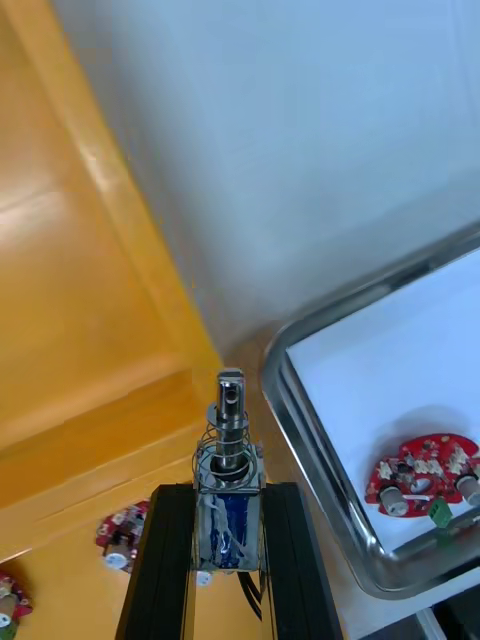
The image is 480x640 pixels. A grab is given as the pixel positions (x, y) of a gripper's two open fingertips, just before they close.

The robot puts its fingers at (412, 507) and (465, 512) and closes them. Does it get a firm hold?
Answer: Yes

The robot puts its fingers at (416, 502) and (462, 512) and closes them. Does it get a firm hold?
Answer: Yes

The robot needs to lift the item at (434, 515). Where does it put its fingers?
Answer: [[420, 505], [457, 512]]

